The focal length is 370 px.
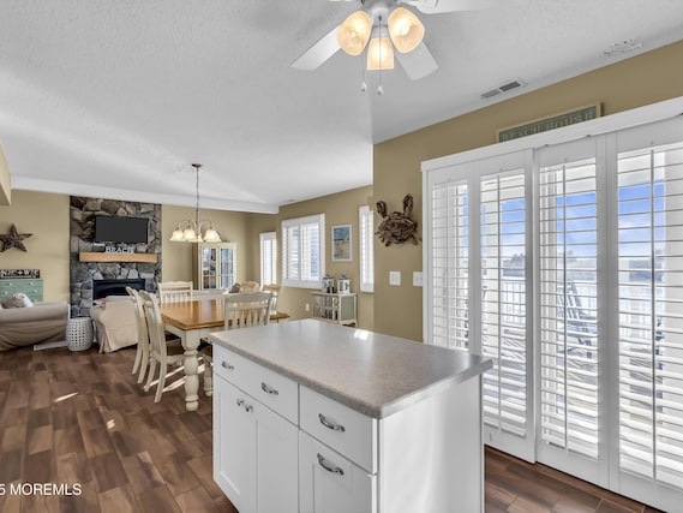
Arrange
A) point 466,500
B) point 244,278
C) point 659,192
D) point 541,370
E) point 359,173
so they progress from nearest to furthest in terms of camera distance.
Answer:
1. point 466,500
2. point 659,192
3. point 541,370
4. point 359,173
5. point 244,278

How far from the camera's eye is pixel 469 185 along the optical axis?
8.35ft

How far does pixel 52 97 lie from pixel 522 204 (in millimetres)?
3272

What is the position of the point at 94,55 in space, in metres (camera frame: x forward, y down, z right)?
(2.03, -1.10, -1.36)

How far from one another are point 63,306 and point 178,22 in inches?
206

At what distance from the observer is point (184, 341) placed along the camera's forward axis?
3.11 metres

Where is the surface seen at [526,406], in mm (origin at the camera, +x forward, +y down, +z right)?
(2260, 933, 1150)

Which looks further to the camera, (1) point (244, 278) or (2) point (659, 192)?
(1) point (244, 278)

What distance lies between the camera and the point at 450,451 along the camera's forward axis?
1.31 meters

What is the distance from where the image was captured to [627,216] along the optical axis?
1.89m

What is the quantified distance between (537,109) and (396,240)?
136 cm

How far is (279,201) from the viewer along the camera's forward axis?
23.5ft

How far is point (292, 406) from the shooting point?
1.36m

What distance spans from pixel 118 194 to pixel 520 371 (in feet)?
19.9

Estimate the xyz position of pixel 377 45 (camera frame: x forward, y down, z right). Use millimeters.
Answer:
(1448, -837, 143)

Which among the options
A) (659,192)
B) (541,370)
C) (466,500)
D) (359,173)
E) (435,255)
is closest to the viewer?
(466,500)

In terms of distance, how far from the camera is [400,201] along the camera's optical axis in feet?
10.3

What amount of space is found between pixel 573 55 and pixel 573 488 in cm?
237

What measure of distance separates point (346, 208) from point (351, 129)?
117 inches

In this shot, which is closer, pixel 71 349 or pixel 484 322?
pixel 484 322

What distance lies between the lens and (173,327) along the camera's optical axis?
10.9 feet

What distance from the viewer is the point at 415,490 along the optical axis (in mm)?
1177

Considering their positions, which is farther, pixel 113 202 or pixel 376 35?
pixel 113 202
